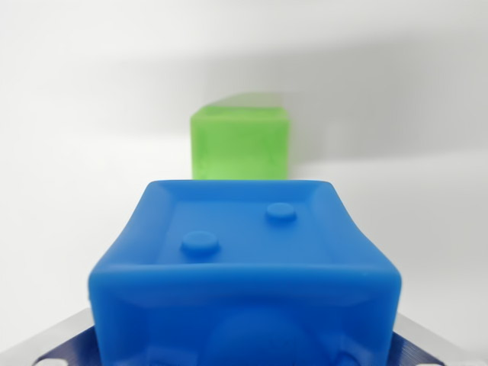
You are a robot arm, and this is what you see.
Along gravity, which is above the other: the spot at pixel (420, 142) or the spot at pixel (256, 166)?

the spot at pixel (256, 166)

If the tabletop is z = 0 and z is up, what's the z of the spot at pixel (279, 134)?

5.1 cm

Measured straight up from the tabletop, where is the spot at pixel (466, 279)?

0.0 cm

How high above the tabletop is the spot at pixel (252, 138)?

5.1 cm

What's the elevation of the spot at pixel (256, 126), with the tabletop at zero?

5.2 cm

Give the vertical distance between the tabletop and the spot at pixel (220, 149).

5.0 cm

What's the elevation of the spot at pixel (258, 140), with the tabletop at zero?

5.1 cm

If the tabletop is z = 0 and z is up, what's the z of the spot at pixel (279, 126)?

5.2 cm

